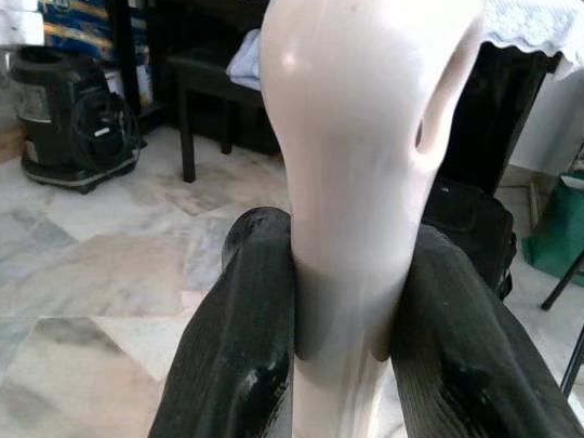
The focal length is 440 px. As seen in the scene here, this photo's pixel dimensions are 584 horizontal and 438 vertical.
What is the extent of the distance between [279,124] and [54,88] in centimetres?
130.2

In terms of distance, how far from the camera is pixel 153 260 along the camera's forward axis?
1.107m

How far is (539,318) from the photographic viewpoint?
3.476ft

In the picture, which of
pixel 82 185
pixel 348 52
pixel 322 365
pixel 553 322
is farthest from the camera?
pixel 82 185

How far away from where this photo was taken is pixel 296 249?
73 mm

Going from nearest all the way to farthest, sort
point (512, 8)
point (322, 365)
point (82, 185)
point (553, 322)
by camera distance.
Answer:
1. point (322, 365)
2. point (512, 8)
3. point (553, 322)
4. point (82, 185)

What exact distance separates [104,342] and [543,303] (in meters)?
1.036

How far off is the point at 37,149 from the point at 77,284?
464mm

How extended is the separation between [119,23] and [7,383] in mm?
1033

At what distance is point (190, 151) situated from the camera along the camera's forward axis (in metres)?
1.329

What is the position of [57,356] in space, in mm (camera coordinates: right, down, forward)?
(-465, 273, 898)

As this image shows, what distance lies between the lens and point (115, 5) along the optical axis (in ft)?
4.272

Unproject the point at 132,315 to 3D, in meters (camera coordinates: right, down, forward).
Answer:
(-0.347, 0.210, 0.979)

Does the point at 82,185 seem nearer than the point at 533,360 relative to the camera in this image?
No

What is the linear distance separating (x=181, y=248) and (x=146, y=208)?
20.6 cm

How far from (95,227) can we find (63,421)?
514 mm

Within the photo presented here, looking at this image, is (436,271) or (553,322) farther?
(553,322)

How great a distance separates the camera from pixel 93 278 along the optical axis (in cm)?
104.7

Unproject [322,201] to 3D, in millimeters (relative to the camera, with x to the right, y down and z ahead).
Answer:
(5, -3, 64)

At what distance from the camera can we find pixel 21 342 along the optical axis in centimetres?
91.6

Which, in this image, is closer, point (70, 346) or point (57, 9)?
point (70, 346)

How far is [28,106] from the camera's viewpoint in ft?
3.939

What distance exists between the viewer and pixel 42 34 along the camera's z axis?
47.42 inches
